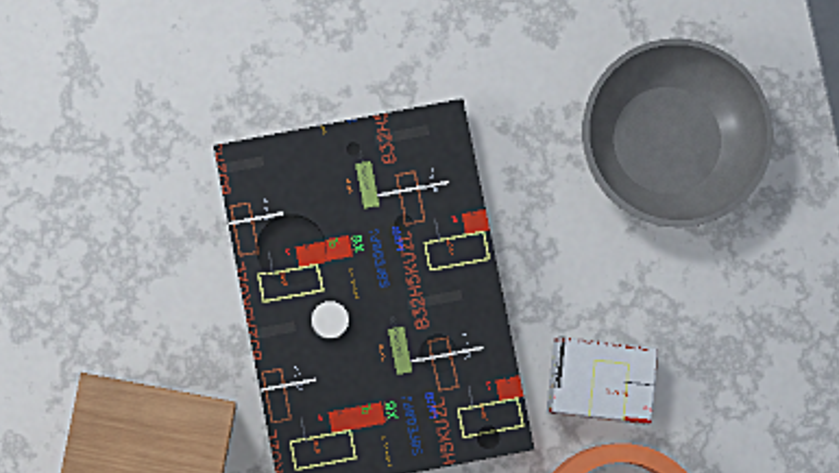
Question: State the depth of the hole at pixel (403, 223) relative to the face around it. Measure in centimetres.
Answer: 0.5

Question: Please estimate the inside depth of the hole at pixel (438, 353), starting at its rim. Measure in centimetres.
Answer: 0.5

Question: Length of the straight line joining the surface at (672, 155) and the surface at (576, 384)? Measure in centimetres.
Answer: 14.7

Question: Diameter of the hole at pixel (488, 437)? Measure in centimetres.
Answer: 1.3

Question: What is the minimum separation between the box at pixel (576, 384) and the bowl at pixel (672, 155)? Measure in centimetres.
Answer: 6.9

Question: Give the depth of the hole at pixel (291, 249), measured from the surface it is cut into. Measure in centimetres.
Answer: 0.9

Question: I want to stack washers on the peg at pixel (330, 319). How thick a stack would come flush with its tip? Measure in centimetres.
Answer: 0.9

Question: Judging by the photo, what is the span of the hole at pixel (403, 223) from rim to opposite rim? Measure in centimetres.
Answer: 1.0

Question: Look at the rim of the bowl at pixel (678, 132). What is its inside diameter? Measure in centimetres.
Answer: 10.1

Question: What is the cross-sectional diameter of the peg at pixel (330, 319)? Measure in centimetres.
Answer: 2.0

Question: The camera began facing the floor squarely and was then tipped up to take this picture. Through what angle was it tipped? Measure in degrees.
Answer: 8

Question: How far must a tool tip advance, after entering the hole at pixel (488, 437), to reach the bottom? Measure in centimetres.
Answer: 1.2

